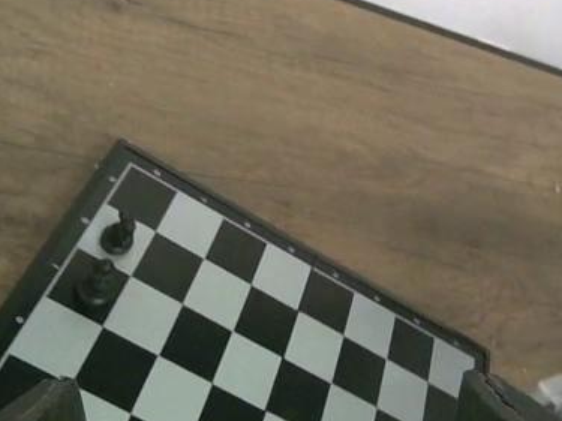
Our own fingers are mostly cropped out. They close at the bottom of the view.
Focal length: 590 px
Find the left/right offset of the black pawn at (x=117, y=237) relative to the tips of the gripper. Measure in centimetres.
That's 8.0 centimetres to the left.
How far forward along the gripper's pointing direction does the black pawn at (x=117, y=237) sit relative to the gripper's fingertips in centimetres?
About 20.1 centimetres.
